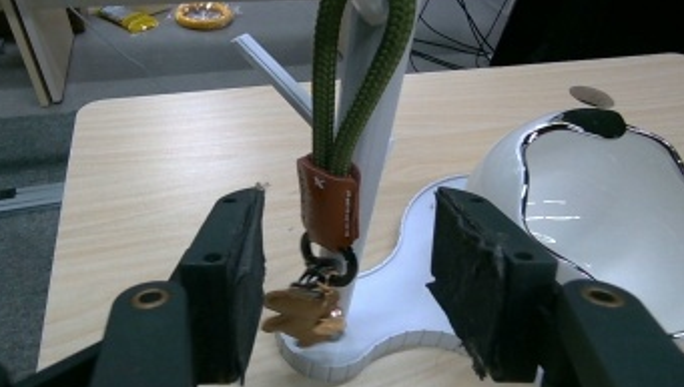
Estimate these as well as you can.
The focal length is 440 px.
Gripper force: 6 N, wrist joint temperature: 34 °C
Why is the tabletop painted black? The tabletop isn't black; it has a light wood finish.
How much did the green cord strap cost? I can't tell what the strap cost from a photo.
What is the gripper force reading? The gripper force reading is 6 N.
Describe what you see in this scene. A green cord strap with a brown leather piece hangs on a pale stand on a light wooden table, between the two dark jaws of a gripper. A glossy white object with shiny trim sits on the right. Some cables and a few items, including a yellow ring-shaped one, are visible in the background.
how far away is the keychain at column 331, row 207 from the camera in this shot 140 mm from the camera.
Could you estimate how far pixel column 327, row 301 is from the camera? 195 mm from the camera.
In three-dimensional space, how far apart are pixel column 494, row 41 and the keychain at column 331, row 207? My estimate is 1866 mm.
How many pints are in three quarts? There are six pints in three quarts.
